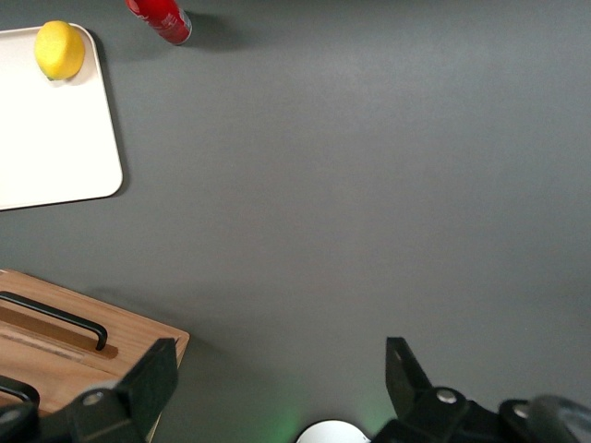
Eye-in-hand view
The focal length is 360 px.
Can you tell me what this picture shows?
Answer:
A grey surface seen from above holds a lemon on a white tray, a red can at the top edge, a wooden item with black handles, and a round white object partly in view at the bottom, with black gripper parts along the lower edge.
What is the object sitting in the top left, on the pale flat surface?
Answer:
It is a yellow lemon.
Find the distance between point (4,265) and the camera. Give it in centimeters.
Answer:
59.9
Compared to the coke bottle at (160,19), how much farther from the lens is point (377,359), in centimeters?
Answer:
18.1
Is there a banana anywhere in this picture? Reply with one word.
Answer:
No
